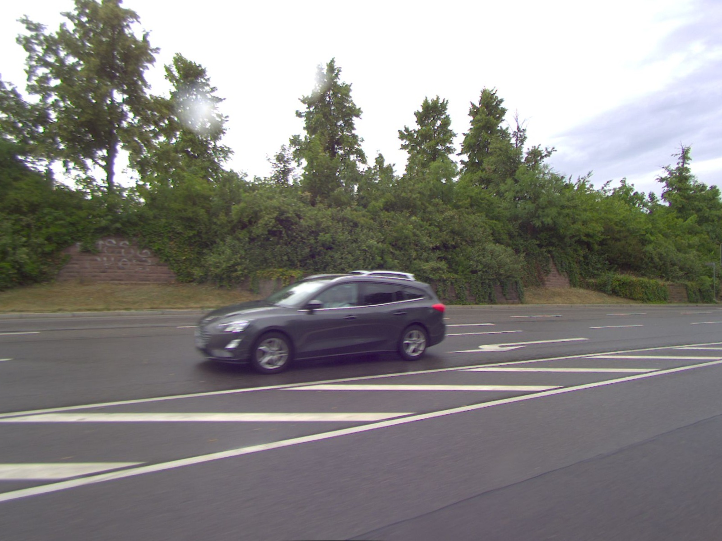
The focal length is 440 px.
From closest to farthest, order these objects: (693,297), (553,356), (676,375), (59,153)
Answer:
(676,375) < (553,356) < (59,153) < (693,297)

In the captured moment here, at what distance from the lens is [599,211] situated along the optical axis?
33149mm

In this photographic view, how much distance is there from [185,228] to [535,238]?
20.1 meters

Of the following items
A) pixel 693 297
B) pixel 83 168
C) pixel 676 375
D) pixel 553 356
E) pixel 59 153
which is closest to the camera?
pixel 676 375

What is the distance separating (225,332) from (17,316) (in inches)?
367

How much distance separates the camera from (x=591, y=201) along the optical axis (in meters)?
31.4

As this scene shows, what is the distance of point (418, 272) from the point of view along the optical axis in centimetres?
1639

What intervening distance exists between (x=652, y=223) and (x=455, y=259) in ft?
63.2

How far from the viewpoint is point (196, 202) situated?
63.8 ft

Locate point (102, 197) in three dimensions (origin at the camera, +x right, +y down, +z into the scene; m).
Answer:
(-10.38, -2.82, 17.35)

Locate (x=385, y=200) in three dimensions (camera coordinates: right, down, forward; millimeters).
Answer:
(1177, -3292, 21847)

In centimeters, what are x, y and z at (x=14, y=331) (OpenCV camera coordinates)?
(-763, 130, 938)

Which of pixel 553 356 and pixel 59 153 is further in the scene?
pixel 59 153

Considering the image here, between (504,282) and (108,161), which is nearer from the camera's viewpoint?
(108,161)

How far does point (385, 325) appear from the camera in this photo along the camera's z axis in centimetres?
778

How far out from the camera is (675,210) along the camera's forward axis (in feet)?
127

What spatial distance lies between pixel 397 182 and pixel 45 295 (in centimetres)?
1612

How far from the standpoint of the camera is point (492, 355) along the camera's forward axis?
8.52 m

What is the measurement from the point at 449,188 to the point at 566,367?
1777cm

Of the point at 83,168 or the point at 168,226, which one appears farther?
the point at 83,168

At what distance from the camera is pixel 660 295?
3003 centimetres

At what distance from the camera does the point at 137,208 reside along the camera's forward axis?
17823mm

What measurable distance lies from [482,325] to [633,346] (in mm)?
3814
